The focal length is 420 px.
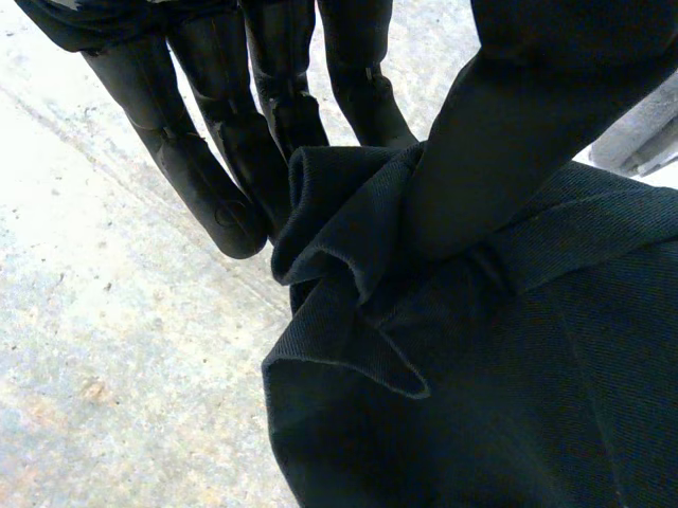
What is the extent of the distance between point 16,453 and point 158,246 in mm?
323

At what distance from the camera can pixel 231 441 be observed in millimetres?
601

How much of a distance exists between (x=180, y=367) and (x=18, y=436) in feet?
0.705

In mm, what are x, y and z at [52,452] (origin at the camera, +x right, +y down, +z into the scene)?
(-383, 260, 548)

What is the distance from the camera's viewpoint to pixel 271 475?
1.992ft

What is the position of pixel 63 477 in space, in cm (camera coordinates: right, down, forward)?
(-36.8, 29.4, 54.8)

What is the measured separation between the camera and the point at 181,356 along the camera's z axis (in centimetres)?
59.8

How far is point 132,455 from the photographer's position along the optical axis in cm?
56.9

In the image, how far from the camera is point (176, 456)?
0.582 metres

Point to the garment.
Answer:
(477,370)

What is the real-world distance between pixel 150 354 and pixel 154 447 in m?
0.129

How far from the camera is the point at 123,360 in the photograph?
579 millimetres

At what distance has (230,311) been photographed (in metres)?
0.622

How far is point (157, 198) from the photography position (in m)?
0.615

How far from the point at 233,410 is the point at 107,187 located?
373 mm
